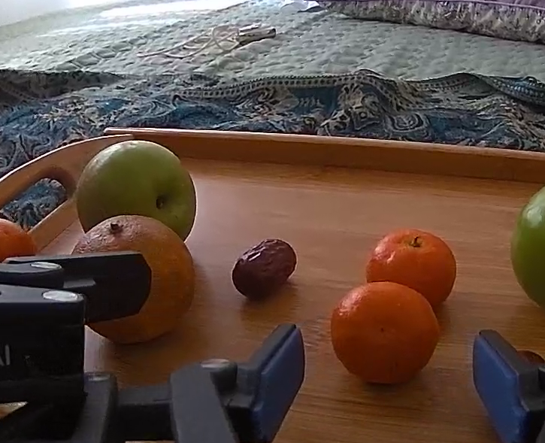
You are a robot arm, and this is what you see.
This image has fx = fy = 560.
[request] Estimate the distance from the camera to the spot at (146,366). Use inches.
[reply] It's 8.5 inches away.
[request] Of the two, the spot at (262,207) and the spot at (67,19), which is closest to the camera?
[reply] I'd say the spot at (262,207).
[request] Could you figure out which of the spot at (59,218) and the spot at (147,231) is farther away?
[reply] The spot at (59,218), I'd say.
